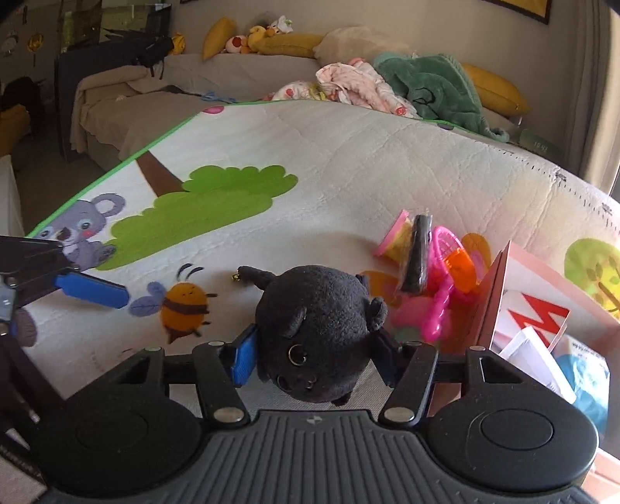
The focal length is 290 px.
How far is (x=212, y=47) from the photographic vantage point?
121.4 cm

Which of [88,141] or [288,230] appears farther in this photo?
[88,141]

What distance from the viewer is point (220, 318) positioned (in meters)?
0.207

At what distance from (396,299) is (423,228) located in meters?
0.070

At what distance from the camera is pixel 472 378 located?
67mm

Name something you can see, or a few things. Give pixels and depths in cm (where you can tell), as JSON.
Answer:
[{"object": "crumpled green blanket", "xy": [430, 83], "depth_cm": 71.4}, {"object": "cream pillow", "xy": [360, 43], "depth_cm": 82.9}, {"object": "box", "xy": [499, 287], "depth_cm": 18.8}, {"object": "pale wall", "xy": [426, 23]}]

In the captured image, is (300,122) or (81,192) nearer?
(81,192)

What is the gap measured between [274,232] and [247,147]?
0.741 ft

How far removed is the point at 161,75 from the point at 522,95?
85.95 inches

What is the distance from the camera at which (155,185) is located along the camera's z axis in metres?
0.337

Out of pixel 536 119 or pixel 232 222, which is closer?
pixel 232 222

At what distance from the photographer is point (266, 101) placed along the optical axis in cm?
54.6

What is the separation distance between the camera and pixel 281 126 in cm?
47.6

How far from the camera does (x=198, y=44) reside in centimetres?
147.9

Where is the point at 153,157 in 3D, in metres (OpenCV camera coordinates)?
(-0.251, -0.163, 0.380)

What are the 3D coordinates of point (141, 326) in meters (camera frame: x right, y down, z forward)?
(-0.129, 0.048, 0.184)

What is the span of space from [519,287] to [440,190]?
16.2 cm

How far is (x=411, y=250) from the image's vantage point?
9.96 inches
